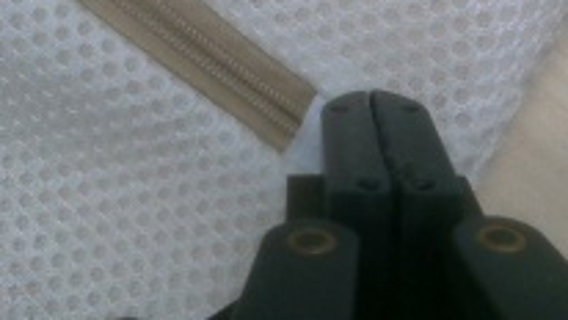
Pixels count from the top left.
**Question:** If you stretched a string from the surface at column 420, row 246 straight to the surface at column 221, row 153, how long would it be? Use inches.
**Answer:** 1.5

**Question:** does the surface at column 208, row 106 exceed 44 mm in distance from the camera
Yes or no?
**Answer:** Yes

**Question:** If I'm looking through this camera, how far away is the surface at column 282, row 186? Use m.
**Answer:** 0.097

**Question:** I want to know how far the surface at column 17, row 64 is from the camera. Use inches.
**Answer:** 4.1

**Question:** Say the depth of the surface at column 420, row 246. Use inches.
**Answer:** 2.8

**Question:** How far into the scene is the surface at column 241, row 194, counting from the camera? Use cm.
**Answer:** 9.7

